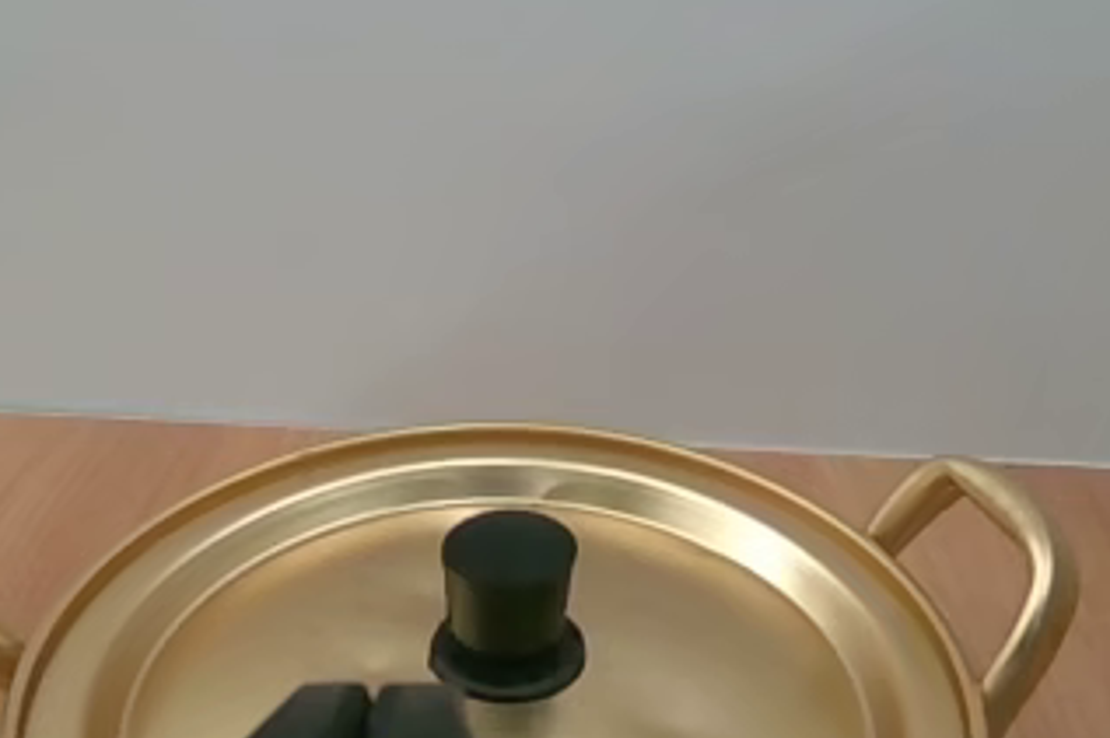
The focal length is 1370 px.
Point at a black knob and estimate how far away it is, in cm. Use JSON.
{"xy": [509, 603], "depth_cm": 22.4}
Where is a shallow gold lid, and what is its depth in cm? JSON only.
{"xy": [782, 732], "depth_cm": 23.4}
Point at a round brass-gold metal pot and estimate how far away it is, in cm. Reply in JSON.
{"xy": [159, 697], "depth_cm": 24.2}
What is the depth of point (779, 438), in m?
0.44
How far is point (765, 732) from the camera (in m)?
0.23
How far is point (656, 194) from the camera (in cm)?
40.6
